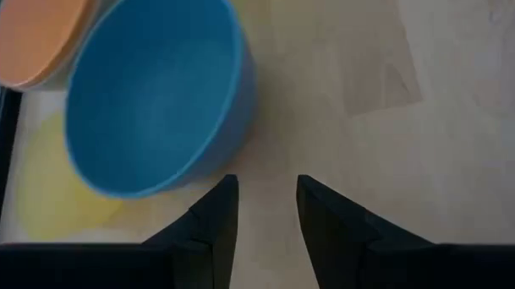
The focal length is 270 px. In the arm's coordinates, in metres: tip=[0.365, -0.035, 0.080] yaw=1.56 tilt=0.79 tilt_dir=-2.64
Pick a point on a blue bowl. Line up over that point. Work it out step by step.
Blue bowl: at (161, 103)
Where the gripper would land: (321, 205)
Error right in the image ≈ -0.124 m
Error up in the image ≈ 0.091 m
Image right, in the arm's axes = (cos(yaw), sin(yaw)) = (cos(1.56), sin(1.56)) = (0.011, 1.000)
Image up, in the arm's axes = (-sin(yaw), cos(yaw)) = (-1.000, 0.011)
Move = error right · image right + error up · image up = -0.124 · (0.011, 1.000) + 0.091 · (-1.000, 0.011) = (-0.092, -0.123) m
Goal = tip + move = (0.365, -0.035) + (-0.092, -0.123) = (0.273, -0.158) m
Length of the move = √((-0.092)² + (-0.123)²) = 0.154 m
Lined up already (within 0.02 m)? 0.154 ≥ 0.02, so no
